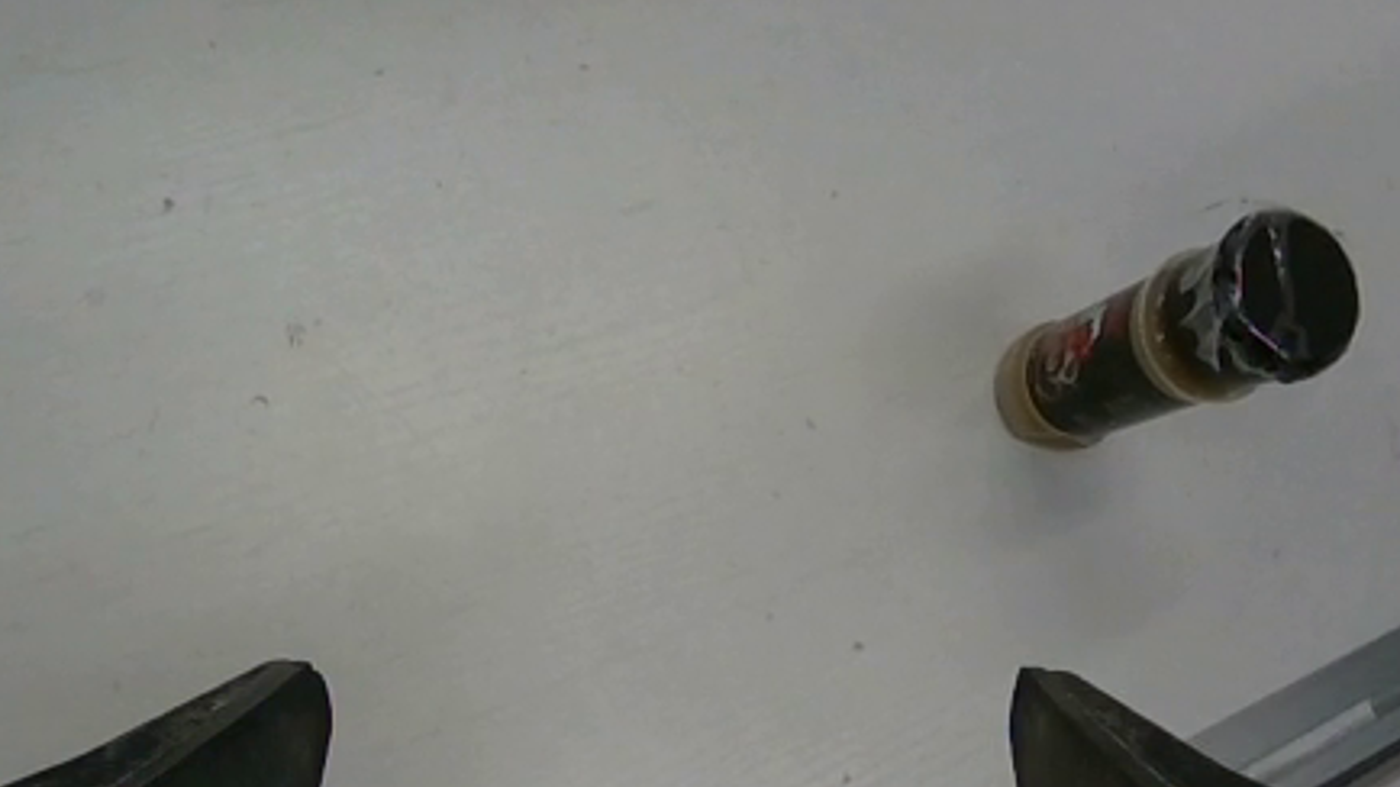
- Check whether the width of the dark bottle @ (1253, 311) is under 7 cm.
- Yes.
